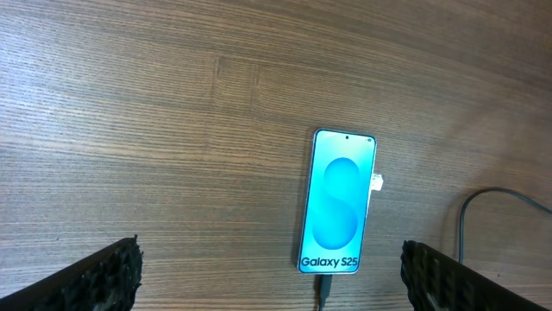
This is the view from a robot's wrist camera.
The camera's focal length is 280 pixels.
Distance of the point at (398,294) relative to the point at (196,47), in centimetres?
34.3 centimeters

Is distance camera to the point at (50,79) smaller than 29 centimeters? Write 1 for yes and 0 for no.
1

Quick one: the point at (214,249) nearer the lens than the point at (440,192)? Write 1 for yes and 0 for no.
1

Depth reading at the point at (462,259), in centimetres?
34.9 centimeters

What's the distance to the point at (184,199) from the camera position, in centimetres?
25.0 centimeters

